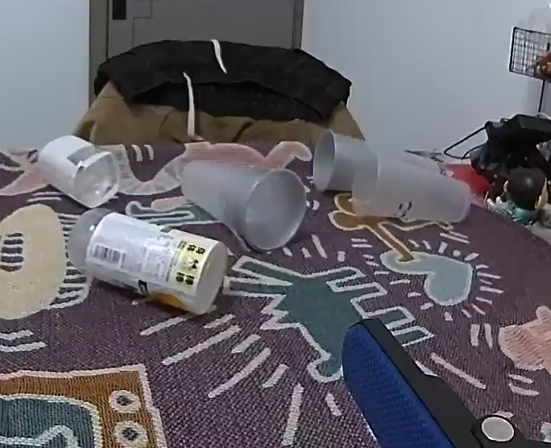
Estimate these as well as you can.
distance from camera to the surface at <192, 80>?
~89.5 centimetres.
Which of the surface at <143, 354> or the surface at <118, 169> is the shorter distance from the camera?
The surface at <143, 354>.
Please report the distance between the lens and the surface at <2, 17>.
~146.6 centimetres.
Let me check the distance from the surface at <488, 75> to the surface at <118, 169>.
~99.7 centimetres.
Depth-wise, which is further back, the surface at <515, 51> or the surface at <488, 75>?
The surface at <488, 75>.
Tell me the distance from the viewpoint to the surface at <475, 309>.
~46.4 centimetres.
